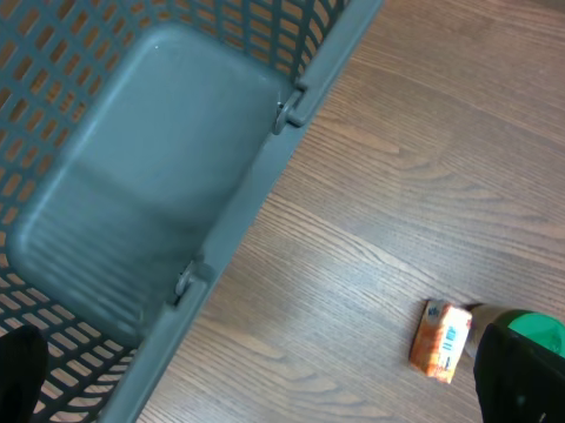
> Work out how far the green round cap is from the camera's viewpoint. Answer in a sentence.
It's roughly 34.8 cm from the lens.
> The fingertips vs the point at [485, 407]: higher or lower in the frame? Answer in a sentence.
In the frame, the fingertips appear higher than the point at [485, 407].
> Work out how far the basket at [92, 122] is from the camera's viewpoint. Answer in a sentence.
It's roughly 46.5 cm from the lens.
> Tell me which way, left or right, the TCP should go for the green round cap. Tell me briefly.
From what I can see, right.
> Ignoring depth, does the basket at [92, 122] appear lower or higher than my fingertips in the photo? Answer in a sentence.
The basket at [92, 122] is higher in the photo.
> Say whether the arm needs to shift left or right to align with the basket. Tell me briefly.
Confirmed: left.
